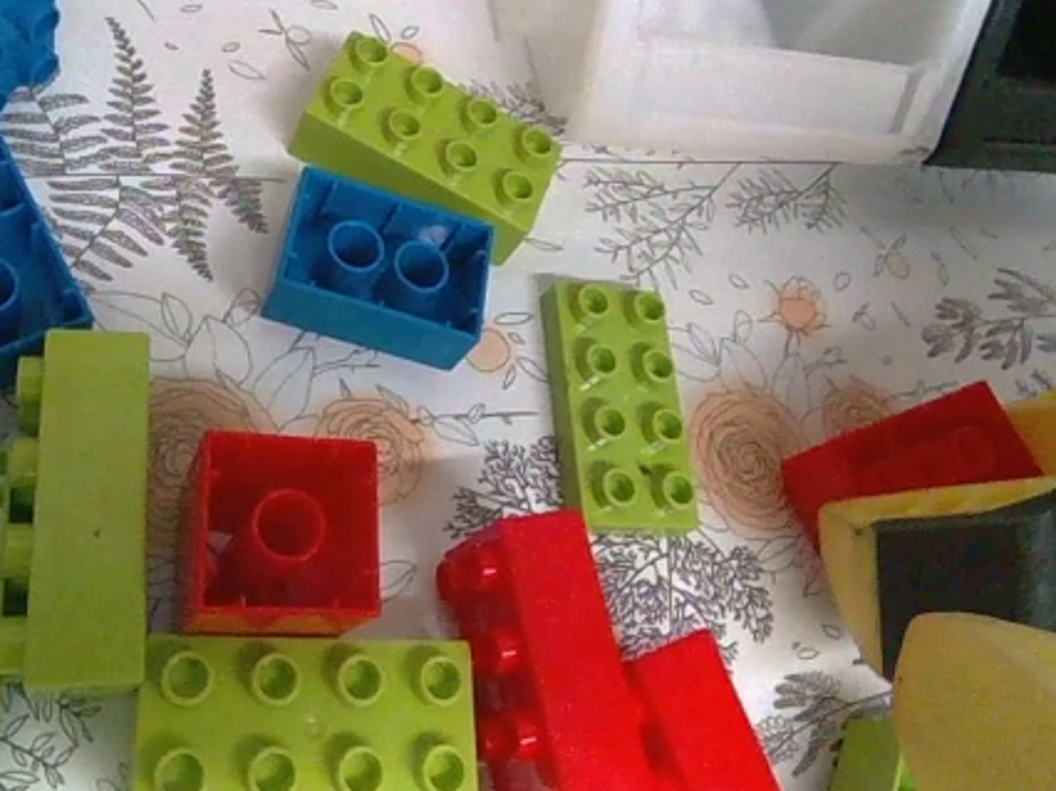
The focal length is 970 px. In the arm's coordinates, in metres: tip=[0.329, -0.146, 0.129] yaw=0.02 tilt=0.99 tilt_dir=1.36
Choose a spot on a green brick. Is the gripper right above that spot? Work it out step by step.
Green brick: at (256, 730)
Where the gripper would land: (245, 754)
Gap right in the image ≈ 0.002 m
Gap up in the image ≈ 0.004 m
Image right, in the arm's axes = (cos(yaw), sin(yaw)) = (cos(0.02), sin(0.02)) = (1.000, 0.020)
Image up, in the arm's axes = (-sin(yaw), cos(yaw)) = (-0.020, 1.000)
Move = gap right * image right + gap up * image up = 0.002 * (1.000, 0.020) + 0.004 * (-0.020, 1.000) = (0.002, 0.004) m
New position = tip + move = (0.329, -0.146) + (0.002, 0.004) = (0.331, -0.142) m
Distance to move = sqrt(0.002^2 + 0.004^2) = 0.004 m
Lined up (within 0.02 m)? 0.004 < 0.02, so yes
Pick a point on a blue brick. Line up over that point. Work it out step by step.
Blue brick: at (382, 271)
Where the gripper would land: (245, 754)
Gap right in the image ≈ 0.026 m
Gap up in the image ≈ 0.105 m
Image right, in the arm's axes = (cos(yaw), sin(yaw)) = (cos(0.02), sin(0.02)) = (1.000, 0.020)
Image up, in the arm's axes = (-sin(yaw), cos(yaw)) = (-0.020, 1.000)
Move = gap right * image right + gap up * image up = 0.026 * (1.000, 0.020) + 0.105 * (-0.020, 1.000) = (0.024, 0.106) m
New position = tip + move = (0.329, -0.146) + (0.024, 0.106) = (0.353, -0.040) m
Distance to move = sqrt(0.024^2 + 0.106^2) = 0.109 m
Lined up before the move (within 0.02 m)? 0.109 >= 0.02, so no
